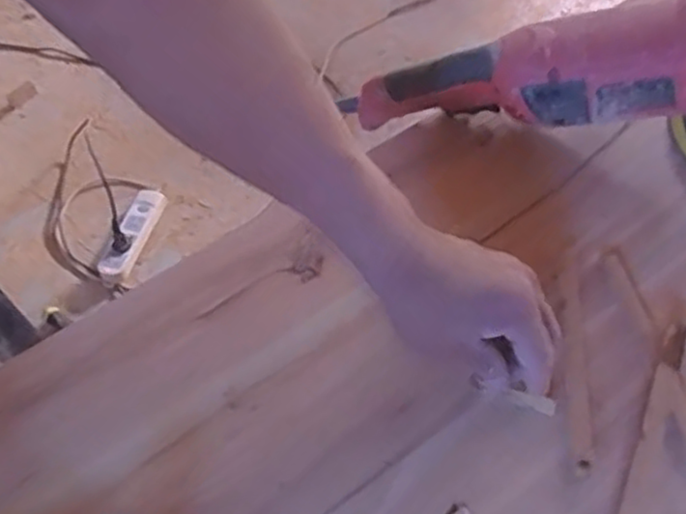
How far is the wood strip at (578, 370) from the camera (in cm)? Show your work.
Endpoints: (565, 269), (584, 476)
True span ~ 14.5 cm
Span in the image = sqrt((584 - 565)**2 + (476 - 269)**2) = 208 px
Focal length ~ 730 px
Depth = focal length * true span / span in the image = 730 * 14.5 / 208 = 50.9 cm
